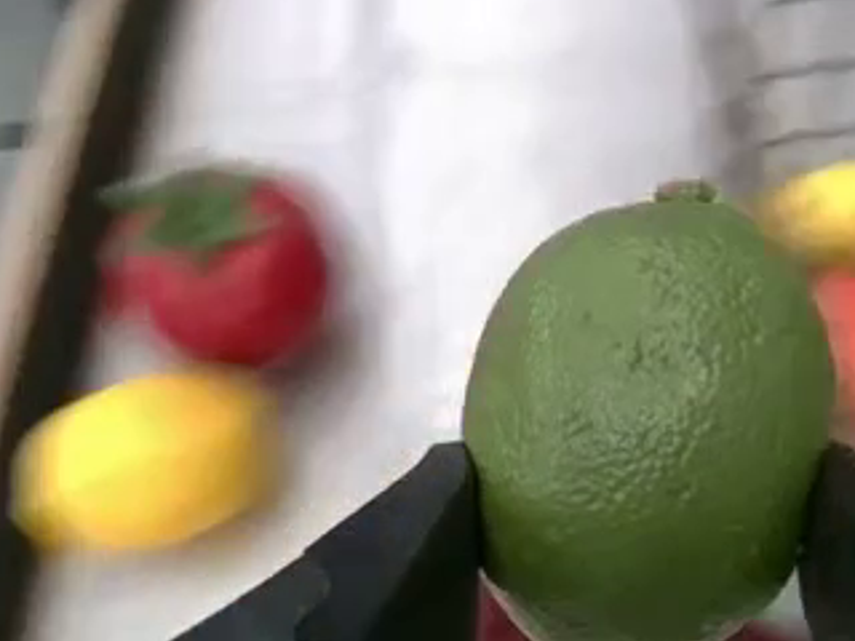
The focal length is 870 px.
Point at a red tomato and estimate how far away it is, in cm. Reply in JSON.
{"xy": [220, 265], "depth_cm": 25.8}
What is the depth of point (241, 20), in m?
0.396
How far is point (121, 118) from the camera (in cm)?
35.4
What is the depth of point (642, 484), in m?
0.091
